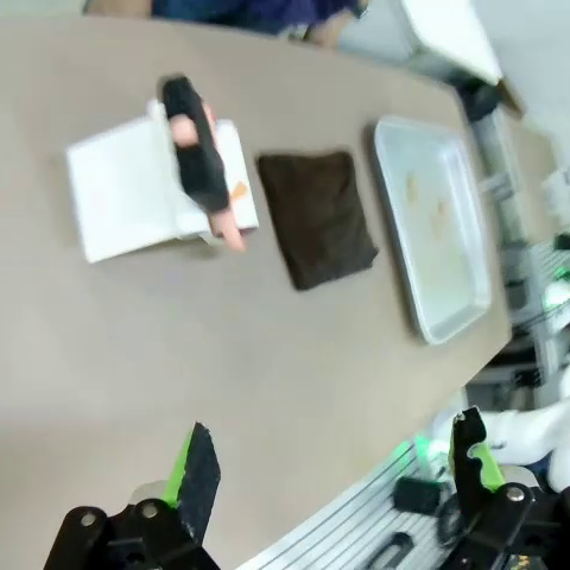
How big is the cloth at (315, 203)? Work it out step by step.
Actual span ≈ 15.9 cm
Edge pixels: (302, 155), (337, 278)
Span in the image = √((337 - 302)² + (278 - 155)²) = 128 px
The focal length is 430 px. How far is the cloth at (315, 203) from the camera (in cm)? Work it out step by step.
Depth = focal length · actual span / span in the image = 430 · 15.9 / 128 = 53.4 cm
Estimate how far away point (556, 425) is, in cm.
75.1
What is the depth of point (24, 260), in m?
0.30
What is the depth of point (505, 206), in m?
2.84
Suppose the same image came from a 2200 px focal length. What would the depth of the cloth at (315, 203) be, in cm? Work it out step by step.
Depth = focal length · actual span / span in the image = 2200 · 15.9 / 128 = 273.3 cm
